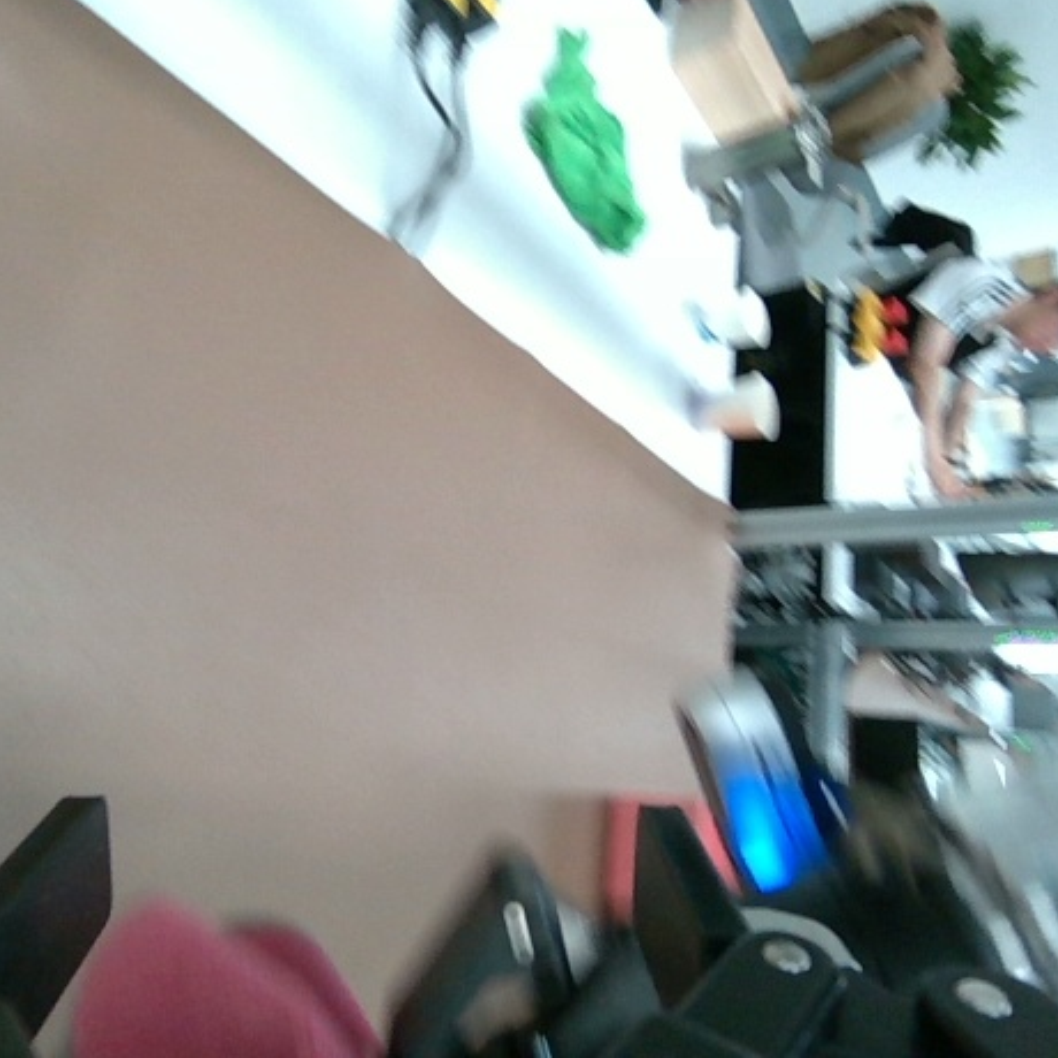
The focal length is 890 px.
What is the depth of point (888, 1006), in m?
0.102
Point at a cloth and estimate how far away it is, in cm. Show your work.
Location: (573, 132)
Edges: (550, 70), (621, 252)
Apparent size = sqrt((621 - 550)^2 + (252 - 70)^2) = 195 px
Real size ≈ 20.7 cm
Distance = focal length * real size / apparent size = 890 * 20.7 / 195 = 94.5 cm
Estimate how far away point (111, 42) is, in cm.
51.9
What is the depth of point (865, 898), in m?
0.215
